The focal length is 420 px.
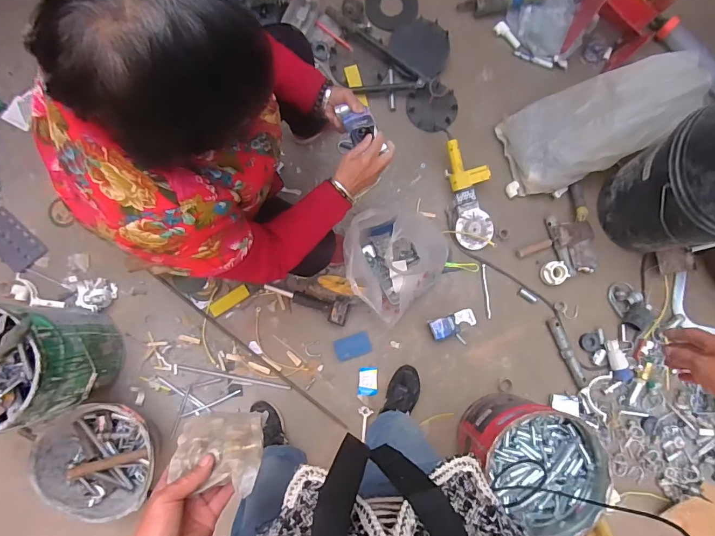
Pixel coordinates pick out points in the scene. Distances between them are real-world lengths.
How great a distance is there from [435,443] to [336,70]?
3.945ft

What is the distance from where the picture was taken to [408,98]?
1366 mm

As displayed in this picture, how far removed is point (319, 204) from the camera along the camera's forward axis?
0.795 metres

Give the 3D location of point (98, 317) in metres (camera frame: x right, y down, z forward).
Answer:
(-0.743, 0.148, 1.224)

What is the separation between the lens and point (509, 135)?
4.398 feet

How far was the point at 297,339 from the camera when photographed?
1.248 meters

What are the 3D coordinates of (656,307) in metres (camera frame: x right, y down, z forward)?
(0.966, 0.131, 1.298)

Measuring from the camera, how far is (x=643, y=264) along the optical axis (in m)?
1.319

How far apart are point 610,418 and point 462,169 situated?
2.955 ft

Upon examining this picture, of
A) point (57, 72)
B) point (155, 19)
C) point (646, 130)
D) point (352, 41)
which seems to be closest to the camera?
point (155, 19)

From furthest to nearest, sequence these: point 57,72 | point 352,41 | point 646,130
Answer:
point 352,41 > point 646,130 > point 57,72

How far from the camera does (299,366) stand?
4.056 feet

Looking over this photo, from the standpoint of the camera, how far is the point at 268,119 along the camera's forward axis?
0.686 m

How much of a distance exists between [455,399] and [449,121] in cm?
87.7

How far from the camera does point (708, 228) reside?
0.986 meters

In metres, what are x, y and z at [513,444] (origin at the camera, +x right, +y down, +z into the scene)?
(0.384, 0.435, 0.978)

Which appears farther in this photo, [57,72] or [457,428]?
[457,428]

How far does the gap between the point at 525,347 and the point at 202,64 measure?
3.875 ft

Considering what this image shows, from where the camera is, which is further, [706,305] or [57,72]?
[706,305]

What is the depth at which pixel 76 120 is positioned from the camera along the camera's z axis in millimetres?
490

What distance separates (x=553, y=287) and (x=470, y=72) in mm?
752

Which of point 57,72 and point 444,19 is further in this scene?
point 444,19

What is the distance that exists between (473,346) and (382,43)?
1.006 m
